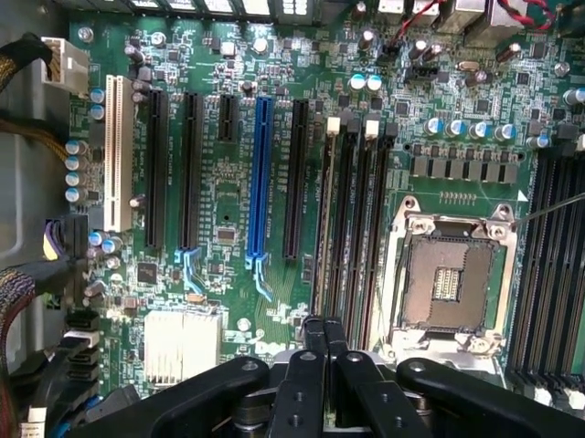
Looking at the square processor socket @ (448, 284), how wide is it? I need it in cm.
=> 4.8 cm
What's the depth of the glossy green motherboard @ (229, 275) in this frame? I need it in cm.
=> 21.8 cm
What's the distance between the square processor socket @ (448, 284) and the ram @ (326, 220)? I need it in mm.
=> 83 mm
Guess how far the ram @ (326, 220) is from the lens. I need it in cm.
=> 21.1 cm
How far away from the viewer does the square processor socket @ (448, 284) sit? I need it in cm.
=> 21.5 cm
